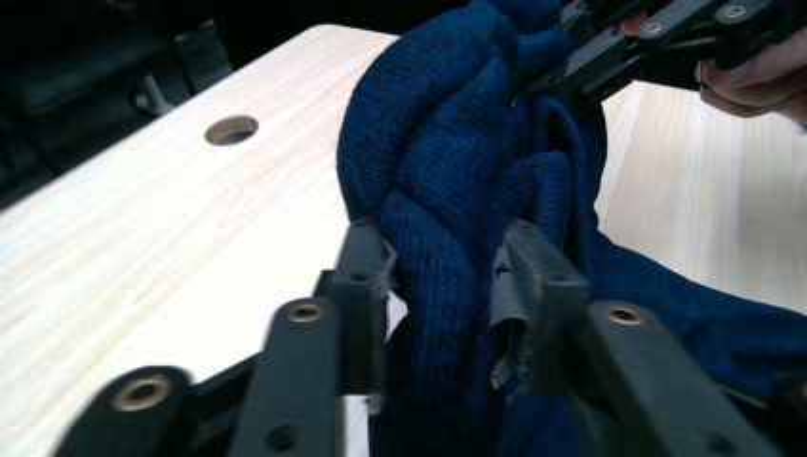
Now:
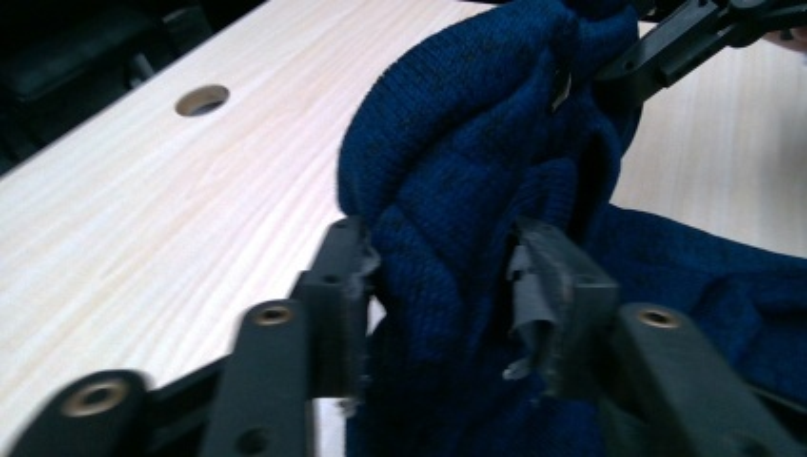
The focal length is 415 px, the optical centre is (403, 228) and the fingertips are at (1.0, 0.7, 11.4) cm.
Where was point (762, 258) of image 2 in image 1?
[732, 304]
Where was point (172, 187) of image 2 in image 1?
[204, 214]
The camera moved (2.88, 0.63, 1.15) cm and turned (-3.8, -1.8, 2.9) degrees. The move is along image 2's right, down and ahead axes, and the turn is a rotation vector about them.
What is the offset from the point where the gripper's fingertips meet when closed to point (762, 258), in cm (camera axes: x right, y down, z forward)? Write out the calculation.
Same point in image 1: (732, 304)
Lens distortion: small
With the camera's turn undone = (732, 304) rotated by (3.8, 1.8, -2.9) degrees = (754, 260)
Parallax in x = 754 - 762 = -8 px, too small to triangulate
Depth: about 20.9 cm
Right of the camera: about 18.3 cm
Down from the camera: about 1.5 cm
From the fingertips = (right, down, depth) - fingertips = (18.3, 1.5, 20.9) - (1.0, 0.7, 11.4) = (17.3, 0.8, 9.5) cm
Between the fingers? no
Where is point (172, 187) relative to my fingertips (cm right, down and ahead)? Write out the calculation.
Same point in image 1: (204, 214)
Lens distortion: small
With the camera's turn undone = (204, 214) rotated by (3.8, 1.8, -2.9) degrees = (218, 196)
Parallax in x = 218 - 172 = 46 px
Pixels from centre = 218 - 403 = -185 px
Depth = (focal length * move right - pixels from centre * move ahead) / parallax = (415 * 2.88 - (-185) * 1.15) / 46 = (1195.2 - (-212.75)) / 46 = 1407.95 / 46 = 30.6 cm
Right of the camera: about -17.2 cm
Down from the camera: about -3.1 cm
From the fingertips = (right, down, depth) - fingertips = (-17.2, -3.1, 30.6) - (1.0, 0.7, 11.4) = (-18.2, -3.8, 19.2) cm
Between the fingers? no
